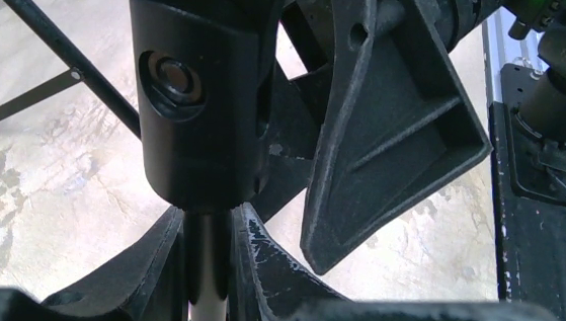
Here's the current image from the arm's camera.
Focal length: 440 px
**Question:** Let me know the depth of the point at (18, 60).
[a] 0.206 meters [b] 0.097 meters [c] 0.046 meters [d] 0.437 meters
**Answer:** [d]

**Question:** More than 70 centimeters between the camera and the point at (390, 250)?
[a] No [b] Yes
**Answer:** [a]

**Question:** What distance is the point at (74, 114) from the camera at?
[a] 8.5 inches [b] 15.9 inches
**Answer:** [b]

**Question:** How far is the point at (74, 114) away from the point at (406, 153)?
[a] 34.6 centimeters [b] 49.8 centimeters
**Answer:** [a]

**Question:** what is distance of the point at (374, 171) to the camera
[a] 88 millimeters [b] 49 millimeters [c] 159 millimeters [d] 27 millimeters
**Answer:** [c]

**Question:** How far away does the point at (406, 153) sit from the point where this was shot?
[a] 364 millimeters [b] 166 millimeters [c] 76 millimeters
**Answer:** [b]

